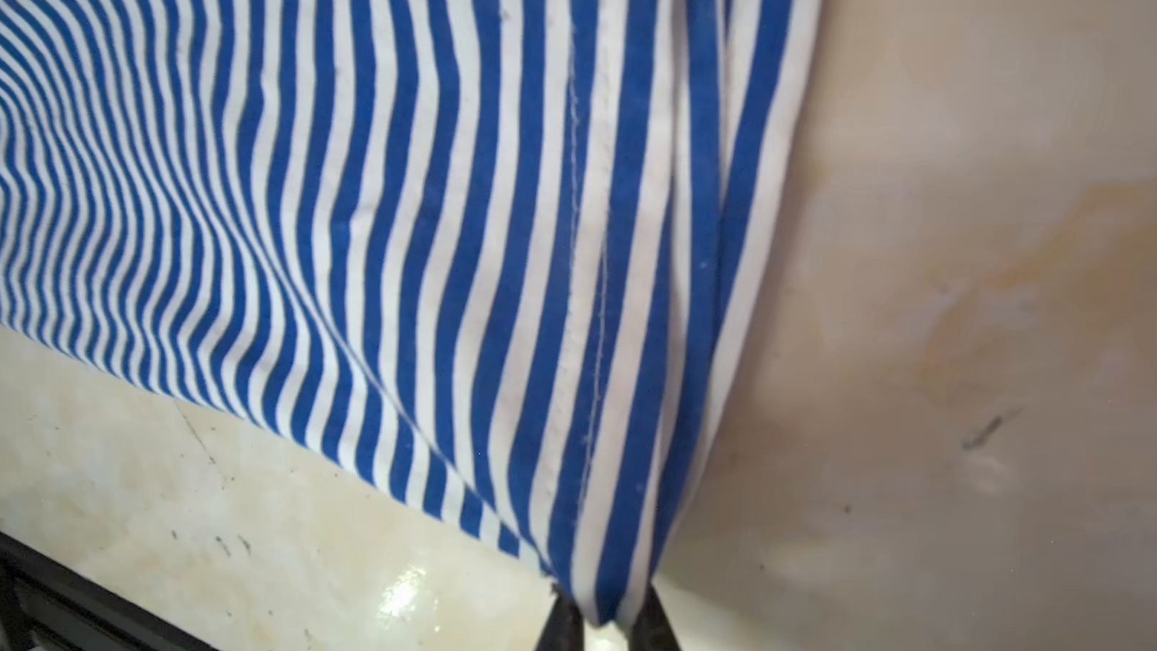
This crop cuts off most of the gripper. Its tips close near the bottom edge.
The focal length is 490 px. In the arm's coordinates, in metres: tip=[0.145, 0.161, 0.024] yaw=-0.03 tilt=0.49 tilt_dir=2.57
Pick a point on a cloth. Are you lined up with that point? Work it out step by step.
Cloth: at (365, 179)
Where the gripper would land: (599, 613)
Gap right in the image ≈ -0.054 m
Gap up in the image ≈ 0.077 m
Image right, in the arm's axes = (cos(yaw), sin(yaw)) = (cos(-0.03), sin(-0.03)) = (1.000, -0.030)
Image up, in the arm's axes = (-sin(yaw), cos(yaw)) = (0.030, 1.000)
Move = gap right × image right + gap up × image up = -0.054 × (1.000, -0.030) + 0.077 × (0.030, 1.000) = (-0.052, 0.079) m
New position = tip + move = (0.145, 0.161) + (-0.052, 0.079) = (0.093, 0.240) m
Distance to move = √((-0.052)² + 0.079²) = 0.095 m
Lined up (within 0.02 m)? 0.095 ≥ 0.02, so no
